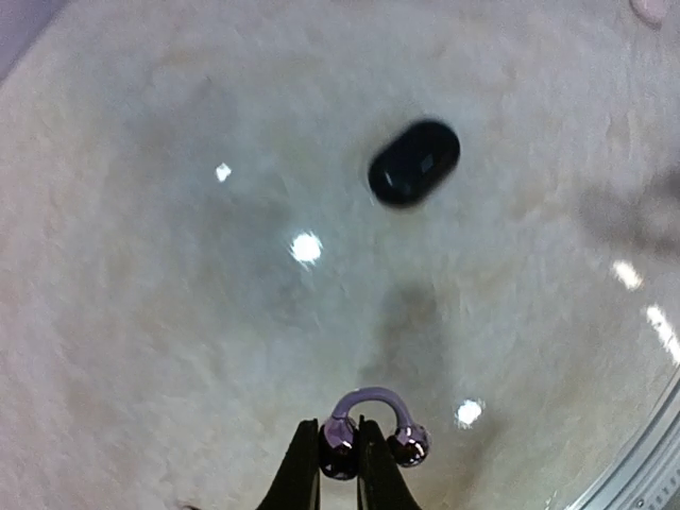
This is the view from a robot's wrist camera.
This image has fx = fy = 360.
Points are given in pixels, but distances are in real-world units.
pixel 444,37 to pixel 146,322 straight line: 31 centimeters
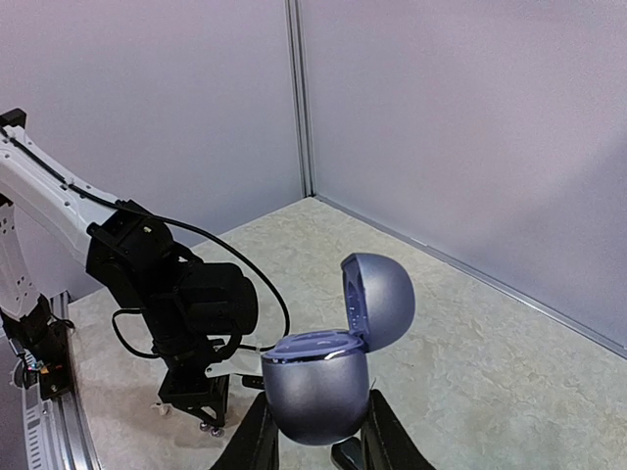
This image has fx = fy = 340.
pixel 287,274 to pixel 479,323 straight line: 37 centimeters
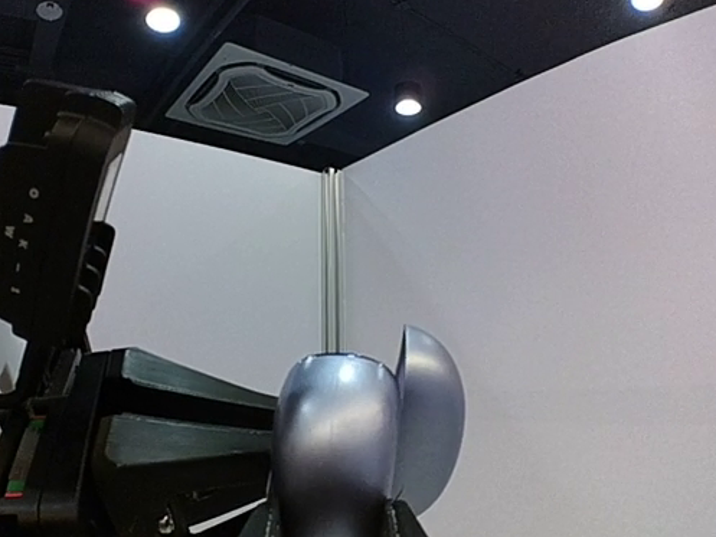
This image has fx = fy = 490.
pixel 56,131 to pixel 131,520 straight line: 9 centimeters
